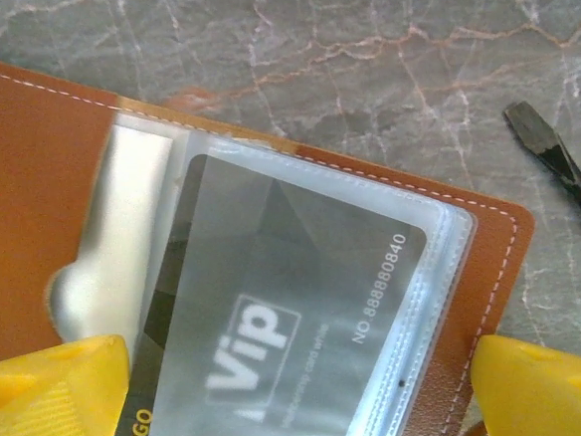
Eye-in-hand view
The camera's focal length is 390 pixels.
<question>How far does the camera sit from the card holder at pixel (38, 223)?</question>
<answer>10.0 centimeters</answer>
<question>Checking: how far is the spot at pixel (211, 171) from my camera right now?</question>
<answer>9.0 centimeters</answer>
<question>quick q: the spot at pixel (108, 60) under 23 centimeters from the cam? Return a boolean.</question>
<answer>True</answer>
<question>Depth of the spot at pixel (325, 165) from the viewer?</question>
<answer>9.0 centimeters</answer>
